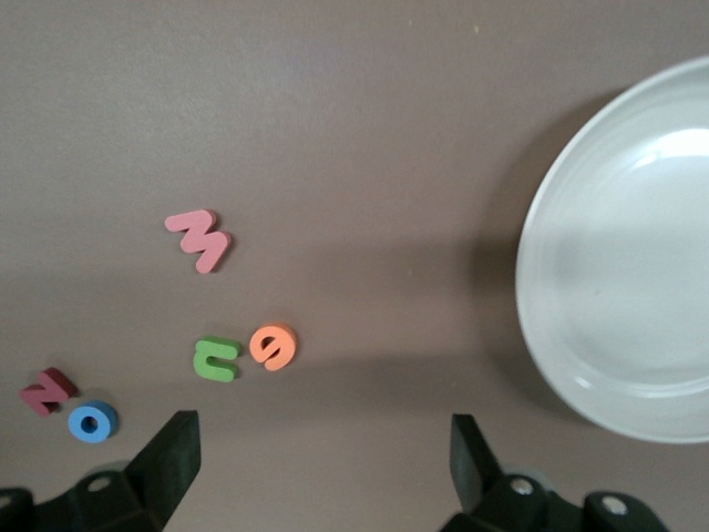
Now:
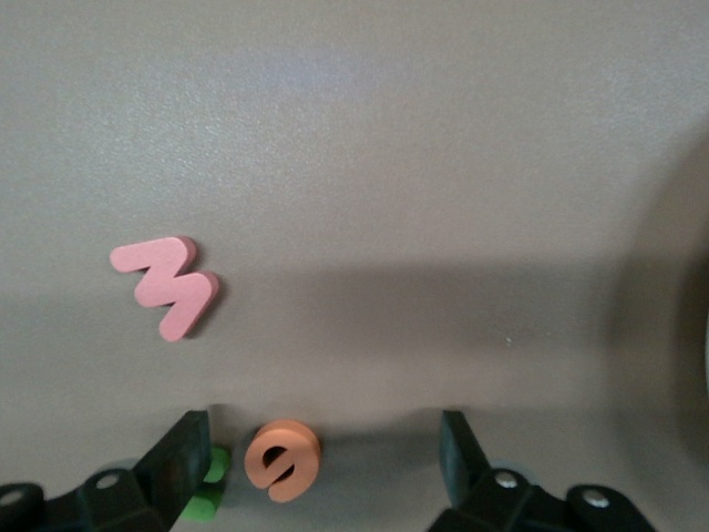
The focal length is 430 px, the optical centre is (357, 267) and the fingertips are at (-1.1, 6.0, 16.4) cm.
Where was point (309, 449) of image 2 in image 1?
[289, 338]
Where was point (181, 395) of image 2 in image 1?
[209, 307]
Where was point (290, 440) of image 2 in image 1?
[278, 333]
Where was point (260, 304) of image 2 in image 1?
[257, 251]
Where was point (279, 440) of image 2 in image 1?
[271, 333]
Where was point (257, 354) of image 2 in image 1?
[256, 281]
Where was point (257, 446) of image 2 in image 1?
[258, 335]
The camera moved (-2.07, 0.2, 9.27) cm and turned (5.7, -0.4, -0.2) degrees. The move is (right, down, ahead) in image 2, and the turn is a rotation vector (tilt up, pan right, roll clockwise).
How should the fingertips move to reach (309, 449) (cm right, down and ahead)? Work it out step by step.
Same point in image 1: (289, 338)
Lens distortion: small
With the camera's turn undone = (289, 338) rotated by (-5.7, 0.4, 0.2) degrees = (290, 382)
Shift in y = 382 - 449 = -67 px
Pixels from centre = 382 - 267 = 115 px
Depth = (focal length · move down - pixels from centre · move ahead) / shift = (430 · 0.2 - 115 · 9.27) / (-67) = (86 - 1066.05) / (-67) = -980.05 / (-67) = 14.6 cm
Right of the camera = (x - centre x) · depth / focal length = (309 - 357) · 14.6 / 430 = -1.6 cm
Down from the camera = (y - centre y) · depth / focal length = (449 - 267) · 14.6 / 430 = 6.2 cm
From the fingertips = (right, down, depth) - fingertips = (-1.6, 6.2, 14.6) - (-1.1, 6.0, 16.4) = (-0.5, 0.2, -1.8) cm
Between the fingers? yes
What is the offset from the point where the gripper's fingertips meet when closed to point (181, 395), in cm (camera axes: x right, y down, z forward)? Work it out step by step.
Same point in image 1: (209, 307)
Lens distortion: small
With the camera's turn undone = (209, 307) rotated by (-5.7, 0.4, 0.2) degrees = (210, 350)
Shift in y = 350 - 395 = -45 px
Pixels from centre = 350 - 267 = 83 px
Depth = (focal length · move down - pixels from centre · move ahead) / shift = (430 · 0.2 - 83 · 9.27) / (-45) = (86 - 769.41) / (-45) = -683.41 / (-45) = 15.2 cm
Right of the camera = (x - centre x) · depth / focal length = (181 - 357) · 15.2 / 430 = -6.2 cm
Down from the camera = (y - centre y) · depth / focal length = (395 - 267) · 15.2 / 430 = 4.5 cm
From the fingertips = (right, down, depth) - fingertips = (-6.2, 4.5, 15.2) - (-1.1, 6.0, 16.4) = (-5.1, -1.5, -1.2) cm
Between the fingers? no
